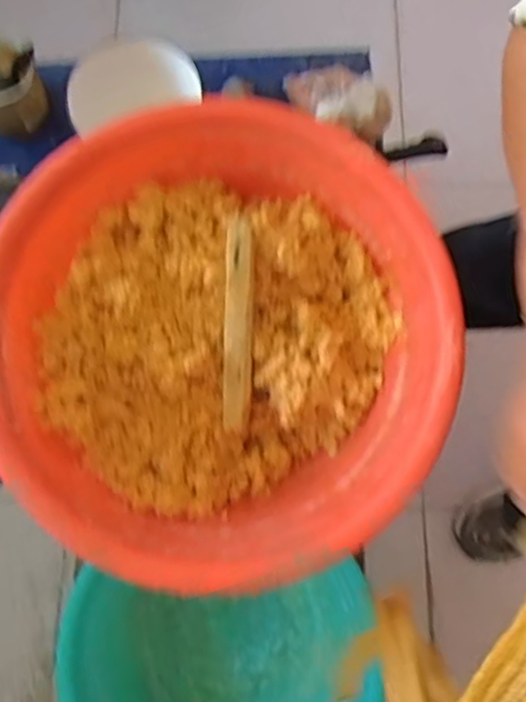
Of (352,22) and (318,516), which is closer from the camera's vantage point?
(318,516)

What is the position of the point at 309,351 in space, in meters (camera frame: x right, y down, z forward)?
(0.047, -0.001, 0.652)

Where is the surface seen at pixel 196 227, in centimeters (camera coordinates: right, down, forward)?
(-6.9, -12.8, 64.5)

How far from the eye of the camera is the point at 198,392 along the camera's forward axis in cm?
65.7

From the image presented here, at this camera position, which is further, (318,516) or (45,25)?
(45,25)

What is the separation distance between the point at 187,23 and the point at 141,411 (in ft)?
3.974

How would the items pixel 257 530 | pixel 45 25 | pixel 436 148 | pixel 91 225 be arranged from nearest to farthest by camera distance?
1. pixel 257 530
2. pixel 91 225
3. pixel 436 148
4. pixel 45 25

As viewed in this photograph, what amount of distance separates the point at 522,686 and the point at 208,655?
34.27 inches

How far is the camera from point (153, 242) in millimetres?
636

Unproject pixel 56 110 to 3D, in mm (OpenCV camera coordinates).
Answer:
(-270, -313, 791)

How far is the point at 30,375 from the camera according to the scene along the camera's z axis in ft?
1.992

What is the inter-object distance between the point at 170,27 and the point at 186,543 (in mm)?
1330

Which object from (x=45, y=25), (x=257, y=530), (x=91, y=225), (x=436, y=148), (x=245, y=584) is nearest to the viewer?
(x=245, y=584)

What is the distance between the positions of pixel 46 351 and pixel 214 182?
246mm

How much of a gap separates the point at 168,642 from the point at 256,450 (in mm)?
564

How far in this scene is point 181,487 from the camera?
0.635 meters

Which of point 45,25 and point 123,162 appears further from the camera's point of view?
point 45,25

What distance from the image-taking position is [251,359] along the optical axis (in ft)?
2.118

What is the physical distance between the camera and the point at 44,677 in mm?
1124

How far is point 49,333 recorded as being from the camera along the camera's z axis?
2.004ft

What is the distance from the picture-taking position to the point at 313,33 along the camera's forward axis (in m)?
1.627

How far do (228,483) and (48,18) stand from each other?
5.688 ft

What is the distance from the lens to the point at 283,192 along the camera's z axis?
2.182 feet
